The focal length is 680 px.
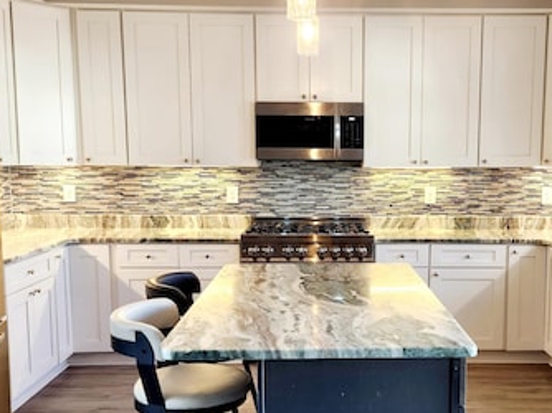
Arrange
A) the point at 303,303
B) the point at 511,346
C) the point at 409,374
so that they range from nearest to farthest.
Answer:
the point at 409,374 < the point at 303,303 < the point at 511,346

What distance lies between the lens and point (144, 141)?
16.2ft

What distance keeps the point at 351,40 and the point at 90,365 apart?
2917 mm

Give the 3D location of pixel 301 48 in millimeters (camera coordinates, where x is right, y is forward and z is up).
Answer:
(110, 2793, 635)

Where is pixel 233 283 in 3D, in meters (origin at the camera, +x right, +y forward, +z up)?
(-0.18, 2.92, -0.33)

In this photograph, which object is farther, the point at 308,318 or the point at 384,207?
the point at 384,207

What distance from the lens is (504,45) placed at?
4.70 metres

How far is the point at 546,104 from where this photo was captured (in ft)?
15.3

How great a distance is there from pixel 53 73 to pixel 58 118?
294 millimetres

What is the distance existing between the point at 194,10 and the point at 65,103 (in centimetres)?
108

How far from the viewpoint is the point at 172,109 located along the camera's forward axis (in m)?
4.90

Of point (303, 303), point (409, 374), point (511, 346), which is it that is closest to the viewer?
point (409, 374)

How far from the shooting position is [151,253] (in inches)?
185

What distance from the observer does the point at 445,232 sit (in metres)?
4.86

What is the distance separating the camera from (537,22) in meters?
4.66

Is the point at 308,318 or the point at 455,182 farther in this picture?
the point at 455,182

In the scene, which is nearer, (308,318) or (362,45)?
(308,318)

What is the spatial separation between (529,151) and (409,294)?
258 centimetres

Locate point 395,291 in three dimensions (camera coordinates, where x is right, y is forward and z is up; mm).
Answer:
(484, 2682, -343)

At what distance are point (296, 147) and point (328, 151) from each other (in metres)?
0.22

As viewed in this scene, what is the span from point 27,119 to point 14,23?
60cm

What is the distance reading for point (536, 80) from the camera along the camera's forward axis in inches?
184

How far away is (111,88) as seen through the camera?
16.2 feet
